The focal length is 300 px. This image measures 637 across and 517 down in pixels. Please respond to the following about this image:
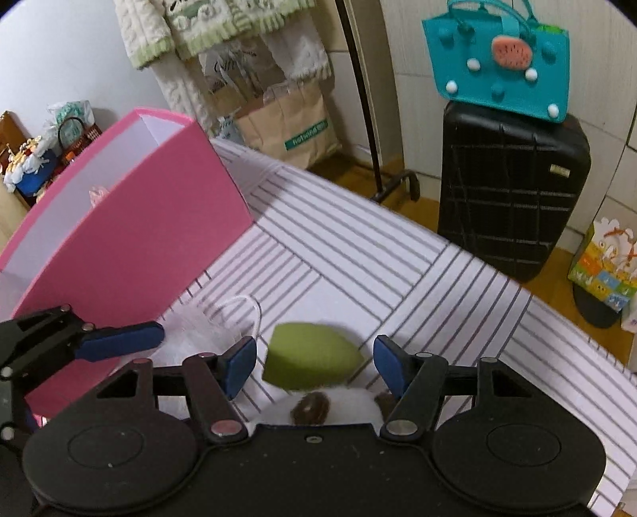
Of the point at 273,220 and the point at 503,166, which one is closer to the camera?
the point at 273,220

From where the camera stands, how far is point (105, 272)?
6.57 inches

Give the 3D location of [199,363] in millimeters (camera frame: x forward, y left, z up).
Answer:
(99, 42, -32)

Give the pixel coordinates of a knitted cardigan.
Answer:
(207, 28)

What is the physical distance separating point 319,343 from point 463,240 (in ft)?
2.394

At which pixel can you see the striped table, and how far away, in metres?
(358,254), 0.205 metres

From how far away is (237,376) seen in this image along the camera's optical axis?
0.117 meters

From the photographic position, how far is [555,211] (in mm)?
483

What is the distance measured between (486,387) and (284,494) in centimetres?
6.3

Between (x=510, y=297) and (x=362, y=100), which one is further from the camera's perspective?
(x=362, y=100)

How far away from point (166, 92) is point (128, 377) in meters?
0.895

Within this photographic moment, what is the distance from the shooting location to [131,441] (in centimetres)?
4.7

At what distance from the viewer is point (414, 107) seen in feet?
2.413

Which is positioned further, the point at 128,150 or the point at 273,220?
the point at 128,150

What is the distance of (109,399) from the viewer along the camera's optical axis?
62 mm

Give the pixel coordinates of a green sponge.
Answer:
(311, 360)

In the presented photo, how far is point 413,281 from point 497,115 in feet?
1.703

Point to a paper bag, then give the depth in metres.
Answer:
[287, 123], 0.885 metres

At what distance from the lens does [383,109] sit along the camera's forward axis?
985 millimetres

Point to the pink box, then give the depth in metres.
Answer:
(131, 238), 0.172 metres

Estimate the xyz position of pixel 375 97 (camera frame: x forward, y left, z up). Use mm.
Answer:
(930, -227, 657)

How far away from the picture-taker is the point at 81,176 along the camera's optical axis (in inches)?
10.12
